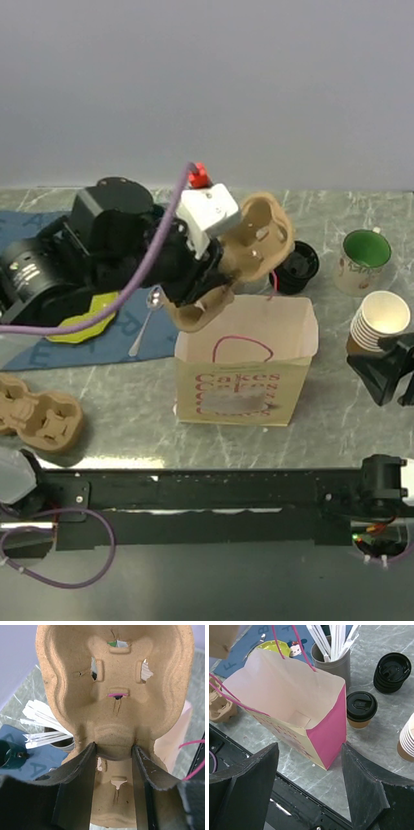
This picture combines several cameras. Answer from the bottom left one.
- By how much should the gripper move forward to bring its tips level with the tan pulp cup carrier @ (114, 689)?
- about 5.2 centimetres
